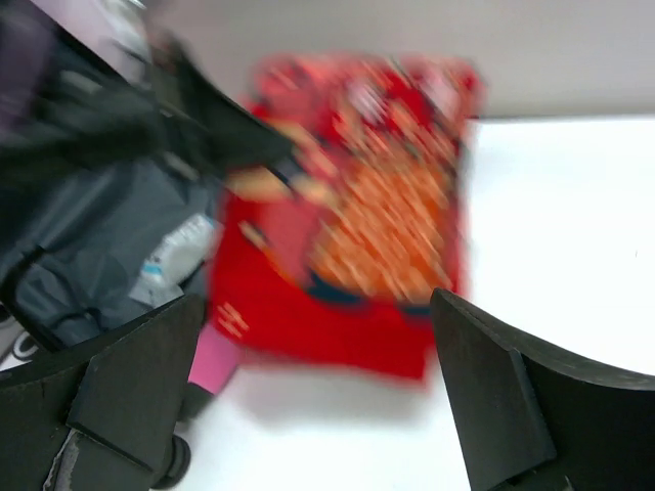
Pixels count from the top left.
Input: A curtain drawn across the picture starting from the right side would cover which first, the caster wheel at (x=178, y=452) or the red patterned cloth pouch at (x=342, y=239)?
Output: The red patterned cloth pouch
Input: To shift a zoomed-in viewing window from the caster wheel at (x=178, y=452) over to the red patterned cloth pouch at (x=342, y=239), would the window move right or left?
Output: Right
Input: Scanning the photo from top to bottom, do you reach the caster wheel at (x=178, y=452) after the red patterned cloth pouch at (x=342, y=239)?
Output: Yes
